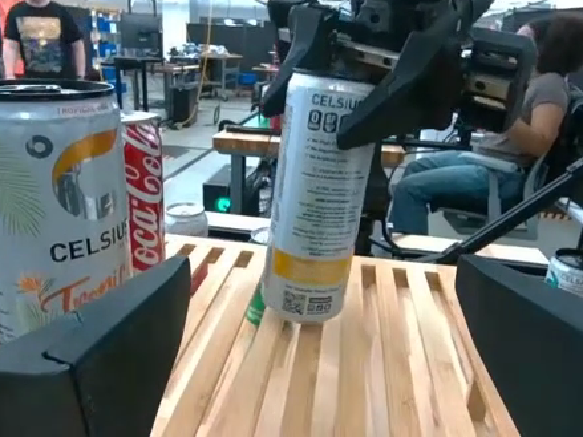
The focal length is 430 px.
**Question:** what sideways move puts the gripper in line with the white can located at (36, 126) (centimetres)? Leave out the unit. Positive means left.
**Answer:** 9.4

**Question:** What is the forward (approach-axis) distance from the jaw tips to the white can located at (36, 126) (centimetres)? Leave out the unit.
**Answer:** 4.6

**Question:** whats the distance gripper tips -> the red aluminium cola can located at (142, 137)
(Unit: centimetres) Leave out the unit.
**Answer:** 23.2

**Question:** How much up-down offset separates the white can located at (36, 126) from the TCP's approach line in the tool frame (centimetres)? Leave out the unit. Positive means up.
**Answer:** 3.0

